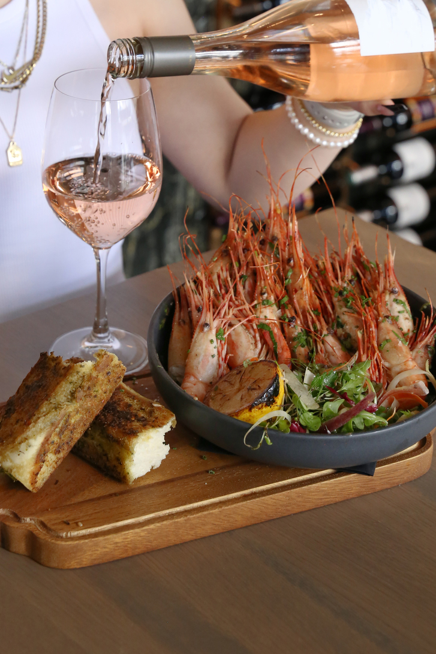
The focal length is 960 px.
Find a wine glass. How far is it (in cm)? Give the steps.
Position in the image: (100, 186)
Opposite edges: (98, 69), (129, 372)
Span in the image = √((129 - 98)² + (372 - 69)²) = 305 px
True span ≈ 23.2 cm
Distance = focal length · true span / span in the image = 960 · 23.2 / 305 = 73.0 cm
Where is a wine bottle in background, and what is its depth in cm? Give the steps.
Position in the image: (396, 206)
Opposite edges: (352, 207), (435, 205)
Span in the image = √((435 - 352)² + (207 - 205)²) = 83 px
True span ≈ 14.3 cm
Distance = focal length · true span / span in the image = 960 · 14.3 / 83 = 165.4 cm
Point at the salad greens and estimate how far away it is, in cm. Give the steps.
Position in the image: (328, 402)
Opposite edges: (248, 430), (414, 411)
Span in the image = √((414 - 248)² + (430 - 411)²) = 167 px
True span ≈ 11.6 cm
Distance = focal length · true span / span in the image = 960 · 11.6 / 167 = 66.7 cm
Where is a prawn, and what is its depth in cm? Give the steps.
Position in the image: (205, 350)
Opposite edges: (198, 399), (204, 280)
Span in the image = √((204 - 198)² + (399 - 280)²) = 119 px
True span ≈ 8.7 cm
Distance = focal length · true span / span in the image = 960 · 8.7 / 119 = 70.2 cm
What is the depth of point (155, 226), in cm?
175.0
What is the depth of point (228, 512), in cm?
61.9
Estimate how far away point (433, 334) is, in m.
0.721
